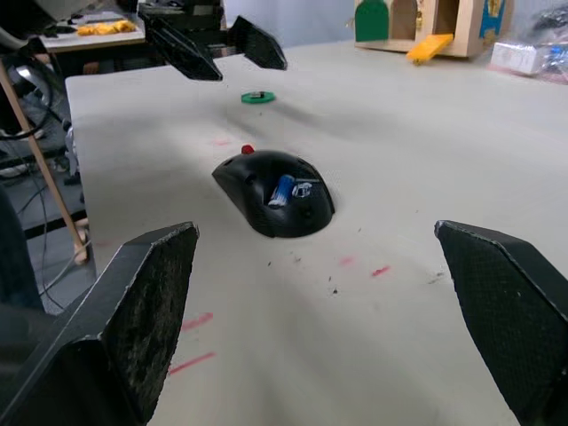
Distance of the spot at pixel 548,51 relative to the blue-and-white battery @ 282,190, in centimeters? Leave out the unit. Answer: 52.0
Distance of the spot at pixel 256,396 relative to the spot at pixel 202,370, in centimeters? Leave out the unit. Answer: 2.5
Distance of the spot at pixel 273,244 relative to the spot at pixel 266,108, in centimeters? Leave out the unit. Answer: 28.6
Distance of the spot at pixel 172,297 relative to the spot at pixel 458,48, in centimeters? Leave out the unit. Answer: 67.3
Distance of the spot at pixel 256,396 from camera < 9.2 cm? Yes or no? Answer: no
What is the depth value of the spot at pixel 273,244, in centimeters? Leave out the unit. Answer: 21.1
